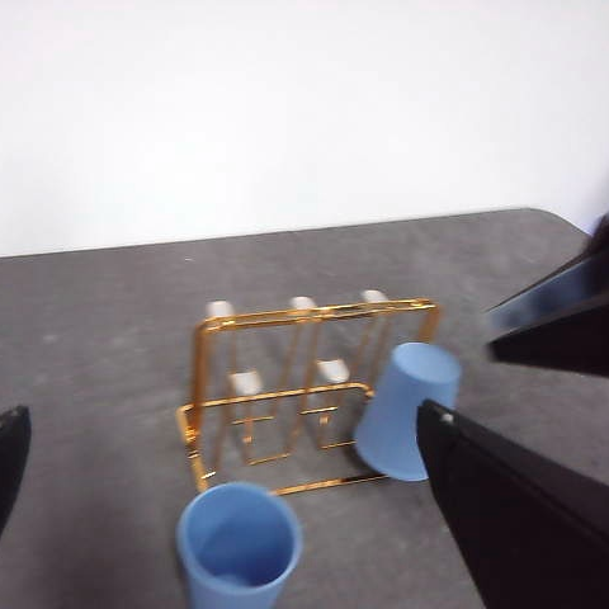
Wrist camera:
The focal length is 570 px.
* **the blue cup located at column 239, row 542 lateral offset from jaws:** 11 mm right.
* **the blue cup located at column 239, row 542 depth:** 448 mm.
* **Cam view up-or-down from the tool axis for the blue cup located at column 239, row 542:** Down.
